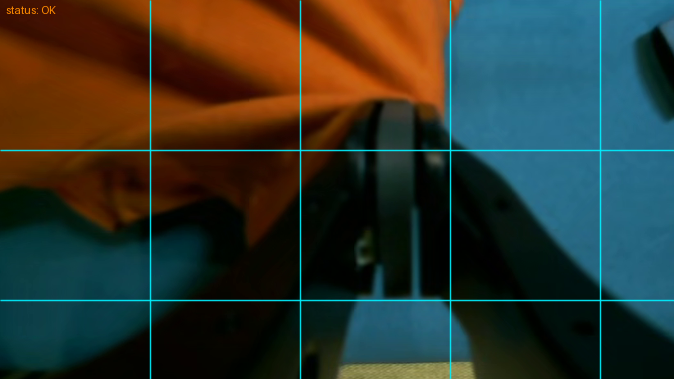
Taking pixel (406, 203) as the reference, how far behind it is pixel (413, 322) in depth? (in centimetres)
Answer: It's 11.3 cm deeper.
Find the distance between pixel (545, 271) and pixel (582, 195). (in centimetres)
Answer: Around 14.7 cm.
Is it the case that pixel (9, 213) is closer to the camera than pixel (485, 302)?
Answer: no
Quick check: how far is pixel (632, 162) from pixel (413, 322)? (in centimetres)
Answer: It comes to 12.2 cm.
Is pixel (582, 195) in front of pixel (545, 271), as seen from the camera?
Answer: no
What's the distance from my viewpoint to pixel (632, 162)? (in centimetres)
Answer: 18.2 cm from the camera.
